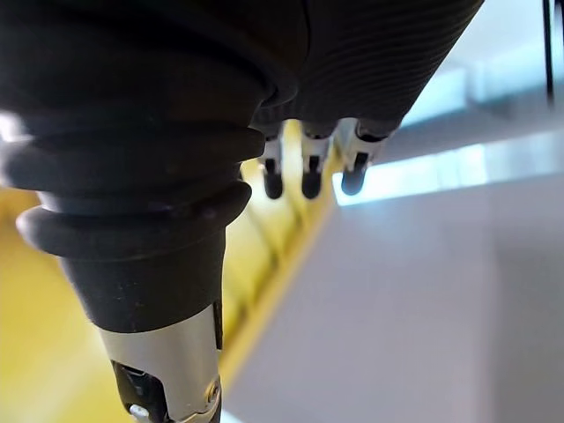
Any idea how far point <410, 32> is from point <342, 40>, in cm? Roughly 1.7 centimeters
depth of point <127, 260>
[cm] Roughly 6.0 centimeters
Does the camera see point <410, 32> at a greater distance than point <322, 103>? No
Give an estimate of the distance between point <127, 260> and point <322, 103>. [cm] Roughly 8.0 centimeters
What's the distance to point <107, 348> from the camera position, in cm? Roughly 8.0 centimeters
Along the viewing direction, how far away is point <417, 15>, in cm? Roughly 6.5 centimeters
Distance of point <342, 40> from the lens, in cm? Roughly 6.7 centimeters
